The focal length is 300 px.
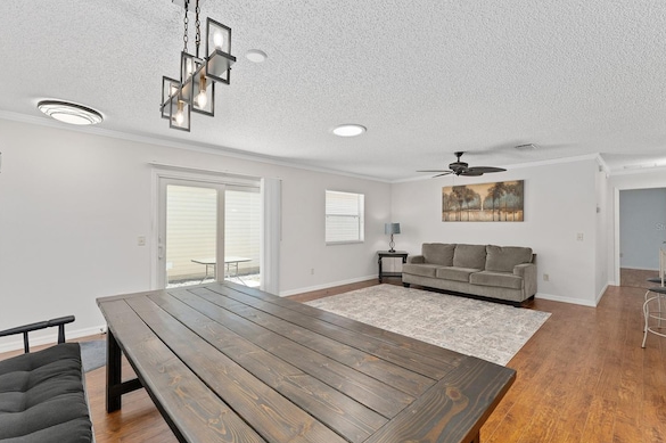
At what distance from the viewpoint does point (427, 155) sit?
4.80m

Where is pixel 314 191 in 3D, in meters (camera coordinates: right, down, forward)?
(-0.36, -0.57, 5.87)

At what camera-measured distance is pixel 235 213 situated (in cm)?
484

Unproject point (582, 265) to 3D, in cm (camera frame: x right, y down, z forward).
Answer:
(399, 72, 478)

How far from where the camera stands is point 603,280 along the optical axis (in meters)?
5.61

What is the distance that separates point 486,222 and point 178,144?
5.55 m

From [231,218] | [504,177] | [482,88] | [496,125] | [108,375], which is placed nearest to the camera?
[108,375]

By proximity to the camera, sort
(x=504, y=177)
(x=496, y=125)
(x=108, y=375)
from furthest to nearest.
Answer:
(x=504, y=177), (x=496, y=125), (x=108, y=375)

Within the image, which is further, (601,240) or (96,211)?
(601,240)

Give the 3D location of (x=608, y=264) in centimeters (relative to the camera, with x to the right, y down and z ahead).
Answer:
(561, 89, 608)

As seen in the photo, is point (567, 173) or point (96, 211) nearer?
point (96, 211)

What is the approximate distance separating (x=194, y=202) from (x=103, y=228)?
1.13 meters

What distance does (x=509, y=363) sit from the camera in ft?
9.10

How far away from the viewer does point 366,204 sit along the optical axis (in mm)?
6935

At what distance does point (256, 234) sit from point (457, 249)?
12.7 feet

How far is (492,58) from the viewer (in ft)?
6.66

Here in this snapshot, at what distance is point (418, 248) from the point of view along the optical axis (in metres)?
6.97

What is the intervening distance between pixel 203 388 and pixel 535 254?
588 cm

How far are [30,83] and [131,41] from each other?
1.29m

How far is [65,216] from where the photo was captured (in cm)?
332

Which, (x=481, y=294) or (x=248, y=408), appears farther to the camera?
(x=481, y=294)

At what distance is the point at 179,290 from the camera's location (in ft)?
7.69

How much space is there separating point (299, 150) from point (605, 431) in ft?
13.9
